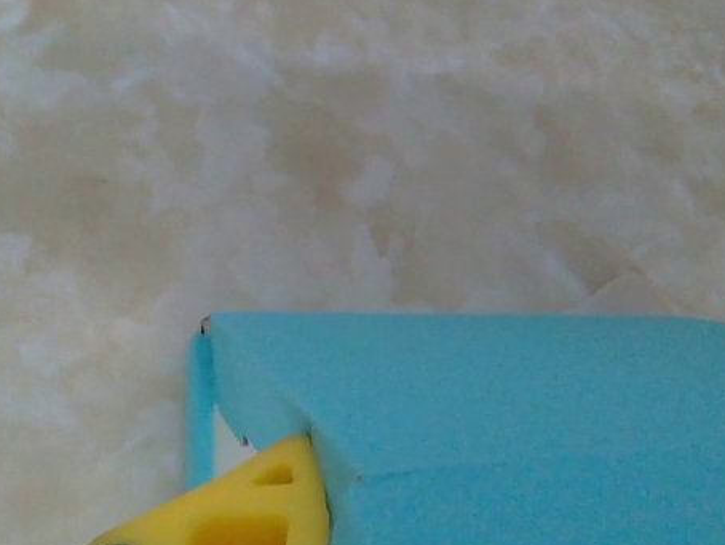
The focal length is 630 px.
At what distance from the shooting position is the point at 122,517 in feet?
0.616

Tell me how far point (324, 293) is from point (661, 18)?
0.245 m

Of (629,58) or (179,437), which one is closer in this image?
(179,437)

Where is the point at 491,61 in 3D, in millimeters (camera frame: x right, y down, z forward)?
(58, -95, 284)

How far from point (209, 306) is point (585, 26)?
0.760 feet

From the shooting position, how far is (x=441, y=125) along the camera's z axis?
26.6 centimetres

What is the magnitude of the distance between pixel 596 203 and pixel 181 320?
187mm

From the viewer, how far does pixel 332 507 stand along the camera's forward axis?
0.074m

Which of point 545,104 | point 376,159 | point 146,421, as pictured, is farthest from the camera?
point 545,104

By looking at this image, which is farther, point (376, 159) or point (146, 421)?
point (376, 159)

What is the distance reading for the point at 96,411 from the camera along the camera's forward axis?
7.57 inches

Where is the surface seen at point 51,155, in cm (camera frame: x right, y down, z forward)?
(-10.6, -4.0, 20.6)

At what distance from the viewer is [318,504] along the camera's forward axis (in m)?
0.074

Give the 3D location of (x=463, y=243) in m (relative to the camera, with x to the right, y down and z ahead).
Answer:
(0.040, -0.012, 0.255)

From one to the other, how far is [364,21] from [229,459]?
18.4cm

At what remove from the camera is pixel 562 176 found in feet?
0.923

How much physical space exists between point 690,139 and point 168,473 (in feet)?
0.932

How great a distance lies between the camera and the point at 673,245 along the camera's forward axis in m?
0.294

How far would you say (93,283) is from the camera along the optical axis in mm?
201

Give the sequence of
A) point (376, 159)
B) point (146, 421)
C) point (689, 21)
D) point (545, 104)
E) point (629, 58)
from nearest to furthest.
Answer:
point (146, 421)
point (376, 159)
point (545, 104)
point (629, 58)
point (689, 21)

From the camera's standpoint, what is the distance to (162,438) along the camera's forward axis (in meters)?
0.197

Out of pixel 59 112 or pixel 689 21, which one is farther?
pixel 689 21

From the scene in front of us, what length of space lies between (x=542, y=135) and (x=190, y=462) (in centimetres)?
20.1
